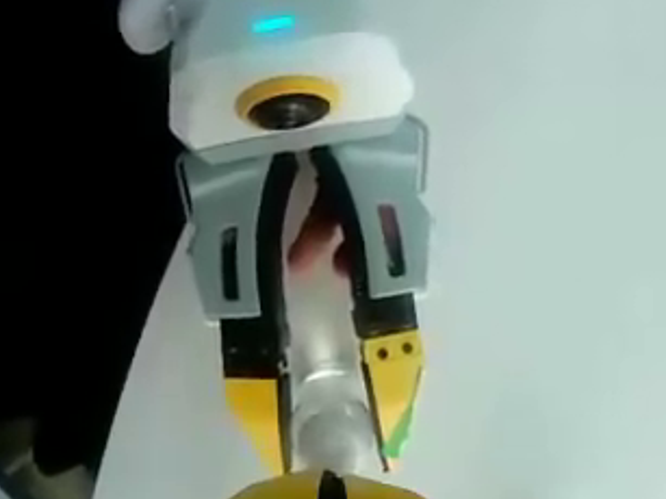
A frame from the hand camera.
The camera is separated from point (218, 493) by two hundred twenty-one millimetres.
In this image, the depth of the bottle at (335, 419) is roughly one hundred fifty-five millimetres.
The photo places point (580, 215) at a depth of two hundred thirty-six millimetres.
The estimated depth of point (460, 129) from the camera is two hundred thirty-nine millimetres.
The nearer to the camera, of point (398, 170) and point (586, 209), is point (398, 170).
